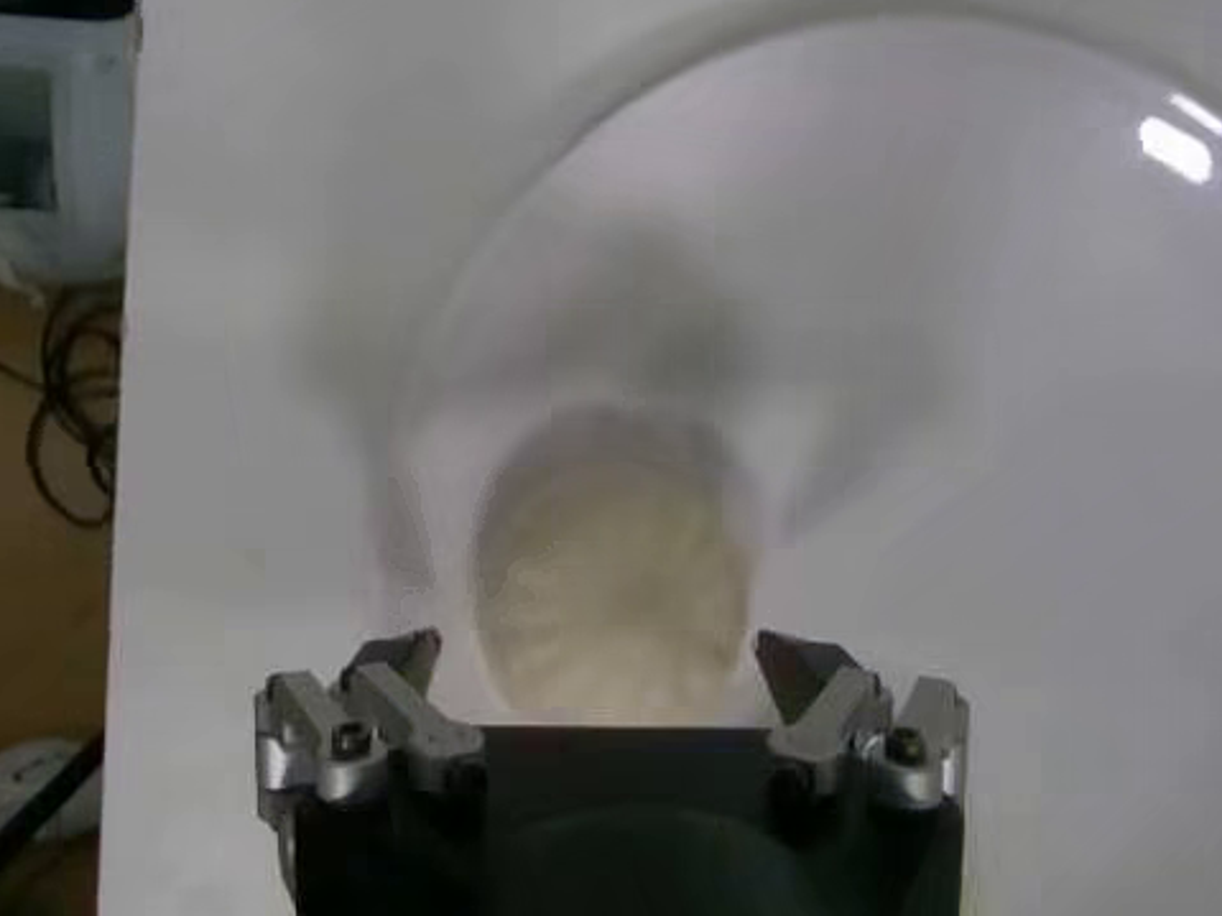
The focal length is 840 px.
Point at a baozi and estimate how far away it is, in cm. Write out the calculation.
Pixel: (611, 570)
Opposite edges: (478, 593), (746, 593)
Span in pixels = 746 - 478 = 268 px
Physical span ~ 8.4 cm
Distance from the camera = focal length * physical span / span in pixels = 840 * 8.4 / 268 = 26.3 cm
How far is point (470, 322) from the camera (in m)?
0.249
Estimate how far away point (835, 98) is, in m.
0.247
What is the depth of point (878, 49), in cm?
24.4
